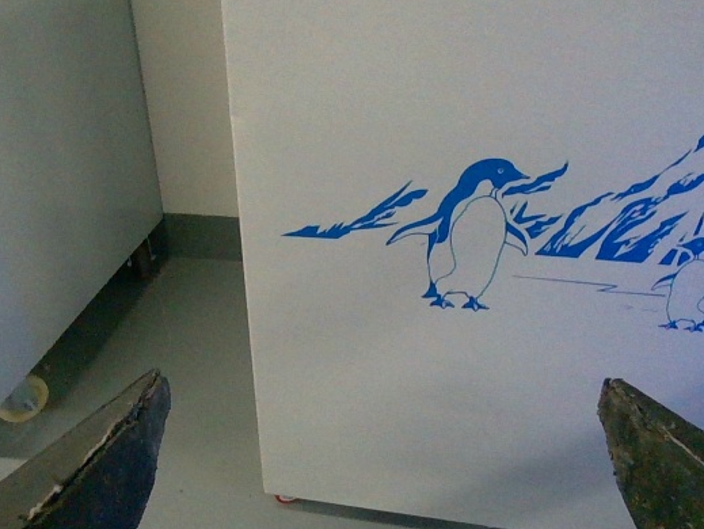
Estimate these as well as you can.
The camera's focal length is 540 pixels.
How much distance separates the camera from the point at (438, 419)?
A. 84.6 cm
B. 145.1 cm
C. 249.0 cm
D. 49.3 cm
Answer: D
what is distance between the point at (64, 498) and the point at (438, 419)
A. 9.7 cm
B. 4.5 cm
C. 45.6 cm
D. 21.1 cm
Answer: C
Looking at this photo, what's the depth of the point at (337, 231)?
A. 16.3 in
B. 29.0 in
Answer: A
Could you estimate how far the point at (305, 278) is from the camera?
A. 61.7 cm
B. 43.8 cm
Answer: B
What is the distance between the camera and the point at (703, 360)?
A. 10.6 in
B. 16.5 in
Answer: B
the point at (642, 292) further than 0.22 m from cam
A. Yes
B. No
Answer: A
